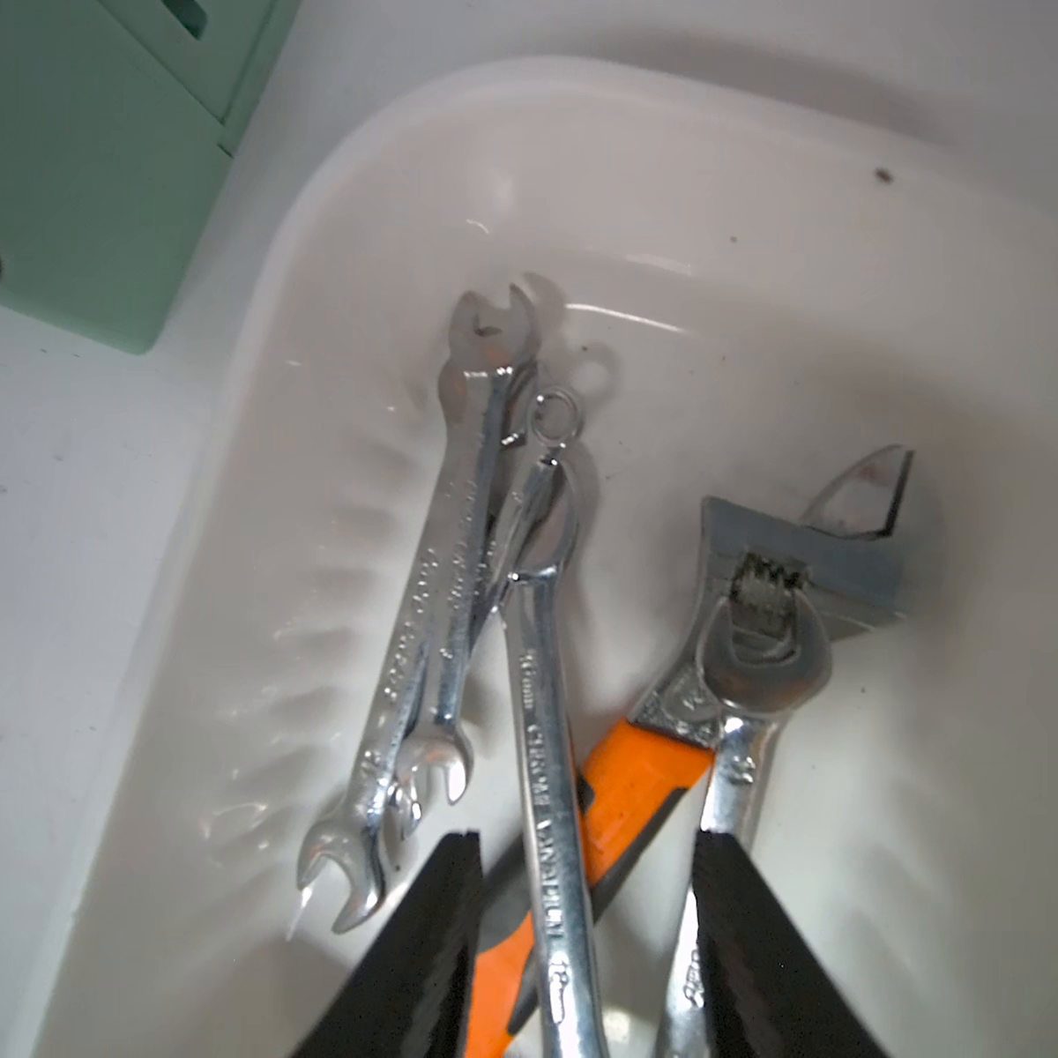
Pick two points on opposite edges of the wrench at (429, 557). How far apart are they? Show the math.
Physical span ≈ 14.5 cm
Endpoints: (342, 871), (499, 310)
Span in the image = √((499 - 342)² + (871 - 310)²) = 583 px
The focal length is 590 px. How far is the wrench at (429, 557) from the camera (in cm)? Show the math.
Depth = focal length × physical span / span in the image = 590 × 14.5 / 583 = 14.7 cm
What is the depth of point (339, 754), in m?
0.164
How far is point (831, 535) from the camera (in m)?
0.143
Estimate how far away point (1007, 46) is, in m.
0.154
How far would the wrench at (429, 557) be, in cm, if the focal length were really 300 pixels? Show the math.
Depth = focal length × physical span / span in the image = 300 × 14.5 / 583 = 7.5 cm
